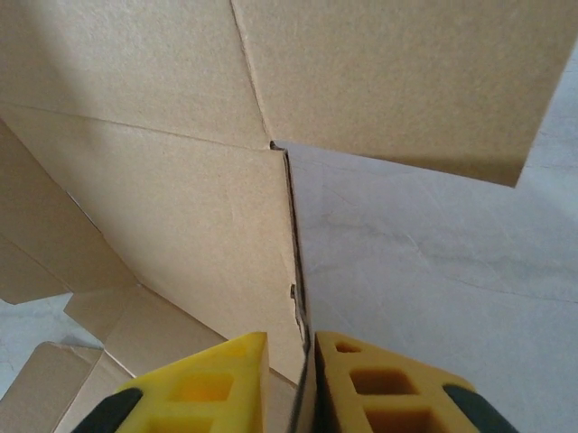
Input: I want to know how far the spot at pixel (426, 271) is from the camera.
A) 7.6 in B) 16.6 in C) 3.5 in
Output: A)
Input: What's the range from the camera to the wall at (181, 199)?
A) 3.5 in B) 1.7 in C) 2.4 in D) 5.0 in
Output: D)
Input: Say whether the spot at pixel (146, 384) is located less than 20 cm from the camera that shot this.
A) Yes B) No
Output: A)
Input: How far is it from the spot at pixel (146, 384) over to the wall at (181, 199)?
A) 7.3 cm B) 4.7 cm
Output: A)
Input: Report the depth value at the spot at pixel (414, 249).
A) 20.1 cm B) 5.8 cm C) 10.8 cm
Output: A)
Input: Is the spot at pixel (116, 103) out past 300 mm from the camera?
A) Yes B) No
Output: B)
